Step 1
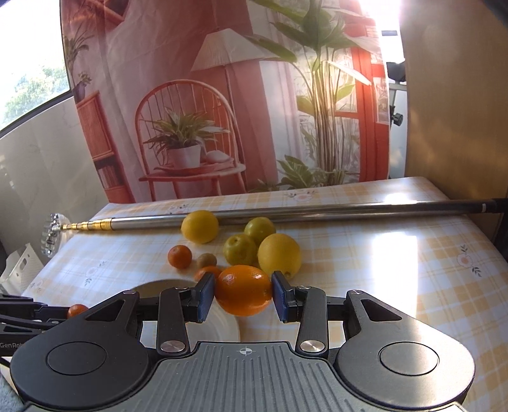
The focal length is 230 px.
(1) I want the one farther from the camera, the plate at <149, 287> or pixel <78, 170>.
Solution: Pixel <78, 170>
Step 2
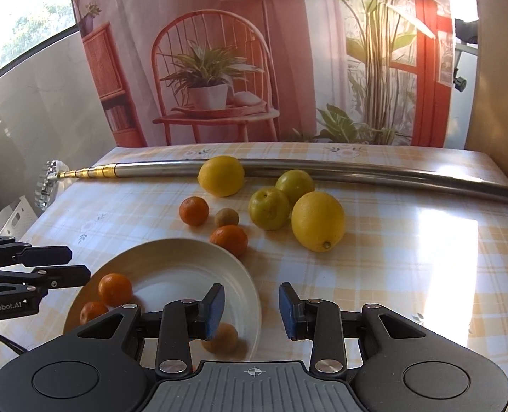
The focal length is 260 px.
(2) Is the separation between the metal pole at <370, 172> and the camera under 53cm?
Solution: Yep
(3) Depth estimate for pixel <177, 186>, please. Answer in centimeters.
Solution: Roughly 41.5cm
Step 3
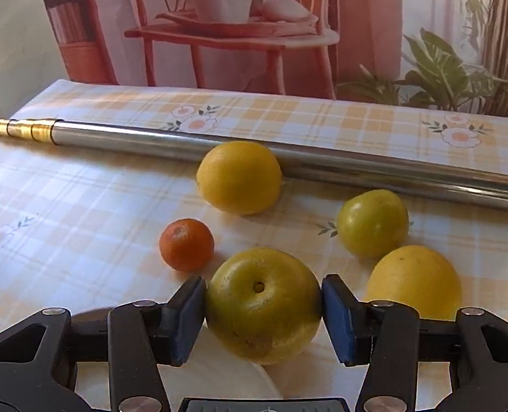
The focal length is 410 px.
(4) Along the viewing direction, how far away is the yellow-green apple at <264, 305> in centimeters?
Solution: Roughly 12.6cm
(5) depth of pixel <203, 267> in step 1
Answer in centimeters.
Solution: Roughly 33.2cm
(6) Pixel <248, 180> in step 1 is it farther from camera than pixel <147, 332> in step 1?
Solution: Yep
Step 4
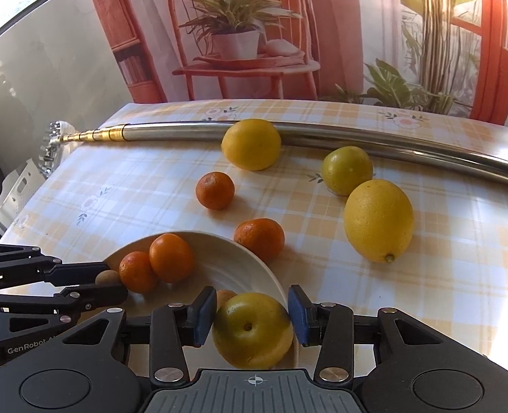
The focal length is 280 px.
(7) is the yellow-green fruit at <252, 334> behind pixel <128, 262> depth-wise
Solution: Nope
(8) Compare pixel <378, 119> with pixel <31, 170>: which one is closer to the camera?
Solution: Pixel <378, 119>
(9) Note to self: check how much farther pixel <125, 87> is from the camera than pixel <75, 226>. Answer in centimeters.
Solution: Roughly 82.6cm
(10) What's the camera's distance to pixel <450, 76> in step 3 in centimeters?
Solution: Roughly 62.2cm
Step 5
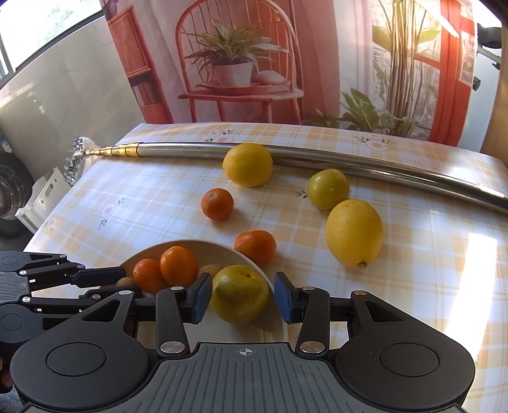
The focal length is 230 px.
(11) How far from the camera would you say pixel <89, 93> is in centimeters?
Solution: Roughly 95.0cm
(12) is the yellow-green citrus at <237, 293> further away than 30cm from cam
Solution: Nope
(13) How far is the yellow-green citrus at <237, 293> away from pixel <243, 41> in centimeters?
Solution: Roughly 69.8cm
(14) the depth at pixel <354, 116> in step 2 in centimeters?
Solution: Roughly 67.5cm
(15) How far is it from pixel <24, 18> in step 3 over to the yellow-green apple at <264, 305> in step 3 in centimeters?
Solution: Roughly 132.9cm
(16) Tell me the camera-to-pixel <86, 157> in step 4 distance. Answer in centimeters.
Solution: Roughly 44.7cm
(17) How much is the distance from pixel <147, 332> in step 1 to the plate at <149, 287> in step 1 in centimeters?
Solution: Roughly 7.4cm
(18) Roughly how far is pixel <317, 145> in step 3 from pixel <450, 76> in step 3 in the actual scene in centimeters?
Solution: Roughly 39.4cm
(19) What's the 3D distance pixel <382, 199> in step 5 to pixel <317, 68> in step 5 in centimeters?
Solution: Roughly 49.1cm
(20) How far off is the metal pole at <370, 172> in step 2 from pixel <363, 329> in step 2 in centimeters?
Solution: Roughly 29.2cm
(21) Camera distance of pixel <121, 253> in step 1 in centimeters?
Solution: Roughly 42.3cm
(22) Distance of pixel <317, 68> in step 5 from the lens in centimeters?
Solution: Roughly 53.3cm
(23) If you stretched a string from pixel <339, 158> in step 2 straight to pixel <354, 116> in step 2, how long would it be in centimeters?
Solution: Roughly 34.2cm
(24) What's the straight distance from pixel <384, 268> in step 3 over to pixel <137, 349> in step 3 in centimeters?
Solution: Roughly 16.5cm
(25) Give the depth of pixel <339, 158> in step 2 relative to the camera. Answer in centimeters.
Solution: Roughly 41.7cm
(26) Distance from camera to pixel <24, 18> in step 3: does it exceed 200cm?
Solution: Nope
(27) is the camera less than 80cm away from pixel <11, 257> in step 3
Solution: Yep
